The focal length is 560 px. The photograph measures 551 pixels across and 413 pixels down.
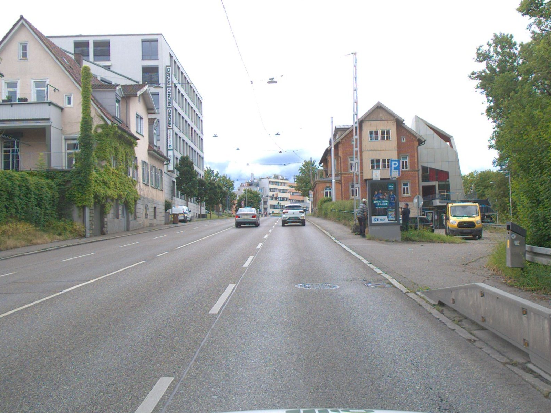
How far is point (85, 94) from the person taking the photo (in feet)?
106

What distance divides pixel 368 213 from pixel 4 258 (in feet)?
49.6

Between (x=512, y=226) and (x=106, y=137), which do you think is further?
(x=106, y=137)

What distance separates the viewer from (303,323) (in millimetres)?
7276

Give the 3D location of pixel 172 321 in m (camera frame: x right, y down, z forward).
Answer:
(-1.36, 1.46, 7.48)

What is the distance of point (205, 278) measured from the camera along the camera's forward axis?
39.0 ft

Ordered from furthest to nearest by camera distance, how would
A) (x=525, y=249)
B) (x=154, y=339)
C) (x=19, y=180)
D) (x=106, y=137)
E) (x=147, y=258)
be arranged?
(x=106, y=137)
(x=19, y=180)
(x=147, y=258)
(x=525, y=249)
(x=154, y=339)

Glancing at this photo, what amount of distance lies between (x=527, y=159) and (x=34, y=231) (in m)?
23.2

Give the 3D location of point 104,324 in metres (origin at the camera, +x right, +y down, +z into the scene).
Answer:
(-2.21, 1.45, 7.30)

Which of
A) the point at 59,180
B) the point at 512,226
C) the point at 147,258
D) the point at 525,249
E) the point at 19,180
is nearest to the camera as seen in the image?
the point at 525,249

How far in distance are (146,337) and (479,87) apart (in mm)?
54056

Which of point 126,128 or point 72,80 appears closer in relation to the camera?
point 72,80

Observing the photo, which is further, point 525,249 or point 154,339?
point 525,249

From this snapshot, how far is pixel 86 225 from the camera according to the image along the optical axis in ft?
105

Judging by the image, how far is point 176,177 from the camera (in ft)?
251

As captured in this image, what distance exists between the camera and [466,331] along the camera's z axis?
22.6 feet

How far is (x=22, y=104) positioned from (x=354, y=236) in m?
22.6

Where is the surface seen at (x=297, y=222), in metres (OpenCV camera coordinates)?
(1.64, 1.15, 40.94)

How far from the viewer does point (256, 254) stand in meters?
17.3

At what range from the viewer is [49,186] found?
100 feet

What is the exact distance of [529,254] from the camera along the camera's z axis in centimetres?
1059

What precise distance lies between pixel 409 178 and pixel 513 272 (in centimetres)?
6253

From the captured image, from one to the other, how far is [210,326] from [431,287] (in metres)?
4.54
